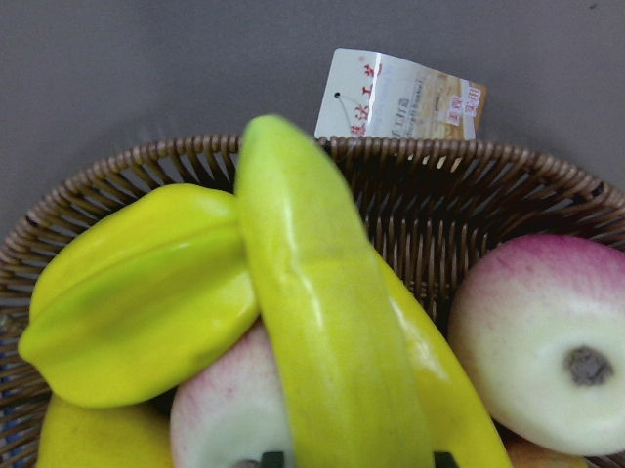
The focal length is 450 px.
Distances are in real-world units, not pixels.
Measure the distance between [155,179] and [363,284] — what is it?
10.1 centimetres

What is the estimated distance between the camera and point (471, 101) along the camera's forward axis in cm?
20.6

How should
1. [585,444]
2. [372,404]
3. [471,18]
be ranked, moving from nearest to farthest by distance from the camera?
[372,404], [585,444], [471,18]

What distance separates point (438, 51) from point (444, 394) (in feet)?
0.488

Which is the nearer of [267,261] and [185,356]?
[267,261]

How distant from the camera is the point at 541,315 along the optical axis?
0.486ft

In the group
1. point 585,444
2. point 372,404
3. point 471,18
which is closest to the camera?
point 372,404

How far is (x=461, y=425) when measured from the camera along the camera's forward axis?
140 millimetres

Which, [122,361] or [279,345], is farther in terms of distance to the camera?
[122,361]

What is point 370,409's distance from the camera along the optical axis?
0.117 metres

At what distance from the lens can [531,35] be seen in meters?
0.204

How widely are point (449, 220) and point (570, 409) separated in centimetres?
9.0

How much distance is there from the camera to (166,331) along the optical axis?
15.5cm

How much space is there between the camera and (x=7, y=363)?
19.2cm

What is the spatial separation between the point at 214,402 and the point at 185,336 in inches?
0.95

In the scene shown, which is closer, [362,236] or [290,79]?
[362,236]

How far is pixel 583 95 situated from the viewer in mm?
209

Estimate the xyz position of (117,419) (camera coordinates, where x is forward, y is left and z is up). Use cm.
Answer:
(18.0, 7.8, -7.5)

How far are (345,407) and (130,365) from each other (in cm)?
8.3

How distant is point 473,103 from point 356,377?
0.476 feet

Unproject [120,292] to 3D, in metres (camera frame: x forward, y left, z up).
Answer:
(0.151, 0.065, -0.020)

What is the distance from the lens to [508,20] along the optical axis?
8.00 inches

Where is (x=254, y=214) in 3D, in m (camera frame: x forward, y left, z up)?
(0.133, 0.017, 0.005)
